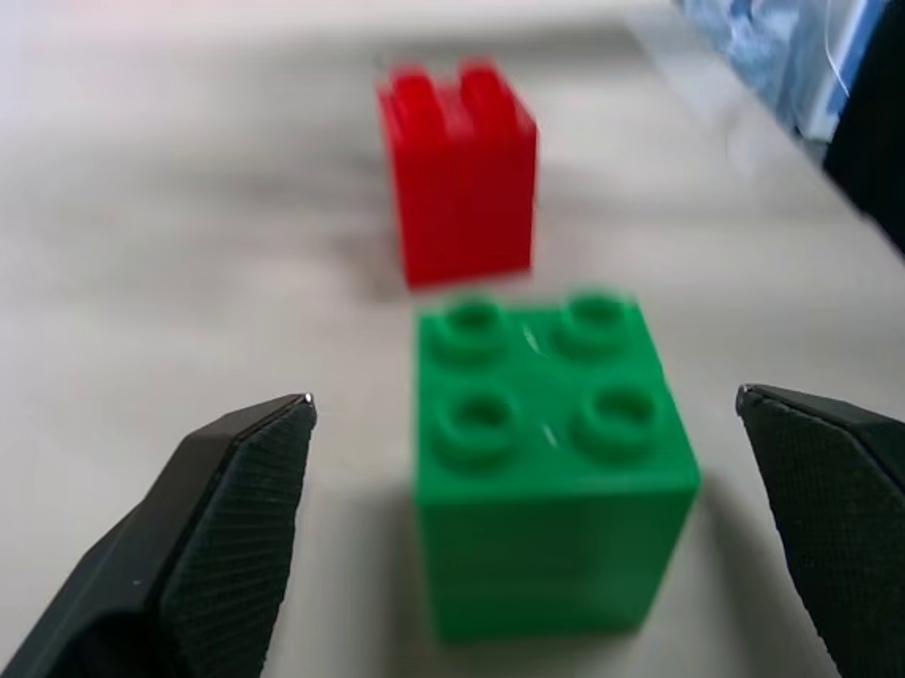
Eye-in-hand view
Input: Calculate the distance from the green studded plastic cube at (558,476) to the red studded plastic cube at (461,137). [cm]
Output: 8.5 centimeters.
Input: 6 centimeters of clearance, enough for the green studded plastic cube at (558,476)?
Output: Yes.
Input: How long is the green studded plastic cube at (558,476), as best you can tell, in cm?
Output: 4.7 centimeters.
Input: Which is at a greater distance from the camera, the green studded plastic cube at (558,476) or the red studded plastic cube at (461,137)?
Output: The red studded plastic cube.
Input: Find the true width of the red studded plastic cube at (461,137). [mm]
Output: 31 millimeters.
